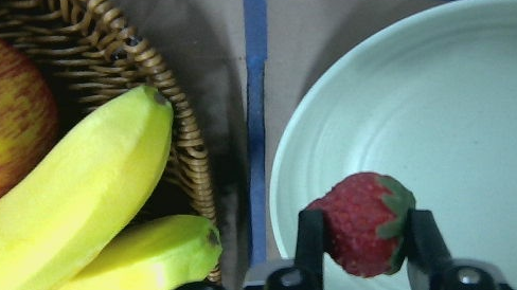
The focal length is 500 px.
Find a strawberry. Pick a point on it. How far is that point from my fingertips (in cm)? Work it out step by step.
Where the fingertips would meet: at (366, 238), depth: about 15.9 cm
Strawberry: at (367, 206), depth: about 14.3 cm
Forward = object depth - fingertip depth = 14.3 - 15.9 = -1.6 cm
Right of the fingertips: about -0.1 cm
Down from the fingertips: about -1.3 cm
Total distance = sqrt(forward^2 + right^2 + down^2) = sqrt((-1.6)^2 + (-0.1)^2 + (-1.3)^2) = 2.1 cm
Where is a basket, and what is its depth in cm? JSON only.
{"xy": [41, 7], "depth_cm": 20.2}
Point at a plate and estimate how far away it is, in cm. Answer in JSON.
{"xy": [510, 106], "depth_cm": 20.3}
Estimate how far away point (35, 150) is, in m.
0.186
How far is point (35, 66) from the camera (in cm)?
20.5
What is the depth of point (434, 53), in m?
0.188
